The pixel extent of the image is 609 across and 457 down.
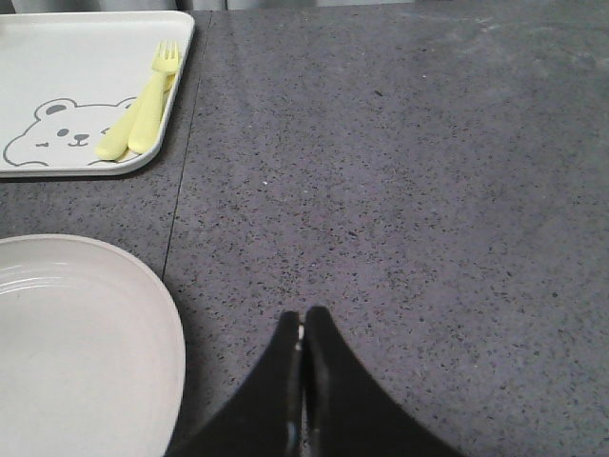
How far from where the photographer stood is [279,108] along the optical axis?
42.5 cm

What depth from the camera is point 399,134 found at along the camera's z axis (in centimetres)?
39.5

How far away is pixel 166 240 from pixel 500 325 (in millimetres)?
216

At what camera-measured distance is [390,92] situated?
44.0 centimetres

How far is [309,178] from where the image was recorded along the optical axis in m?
0.359

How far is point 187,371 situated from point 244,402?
196 millimetres

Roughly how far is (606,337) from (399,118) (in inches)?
9.03

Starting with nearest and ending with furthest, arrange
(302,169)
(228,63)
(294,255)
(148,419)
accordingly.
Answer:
1. (148,419)
2. (294,255)
3. (302,169)
4. (228,63)

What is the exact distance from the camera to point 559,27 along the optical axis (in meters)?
0.526

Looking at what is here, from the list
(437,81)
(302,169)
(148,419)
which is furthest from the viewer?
(437,81)

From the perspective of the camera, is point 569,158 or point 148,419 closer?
point 148,419

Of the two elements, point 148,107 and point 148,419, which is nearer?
point 148,419

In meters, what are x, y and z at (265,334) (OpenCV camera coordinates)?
(-0.021, 0.067, 0.268)

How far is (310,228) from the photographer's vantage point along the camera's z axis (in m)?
0.323

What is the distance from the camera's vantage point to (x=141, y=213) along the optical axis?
0.336 meters

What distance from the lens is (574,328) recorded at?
10.51 inches

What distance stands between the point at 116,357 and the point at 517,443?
20.9 cm

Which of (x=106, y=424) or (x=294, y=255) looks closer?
(x=106, y=424)

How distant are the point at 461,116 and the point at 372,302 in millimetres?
214

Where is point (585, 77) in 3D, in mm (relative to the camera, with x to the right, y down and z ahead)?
(272, -134, 452)

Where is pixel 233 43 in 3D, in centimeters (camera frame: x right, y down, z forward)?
(-7.4, -18.9, 51.1)

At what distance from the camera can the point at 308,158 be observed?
0.376 m

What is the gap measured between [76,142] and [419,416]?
32.9 cm
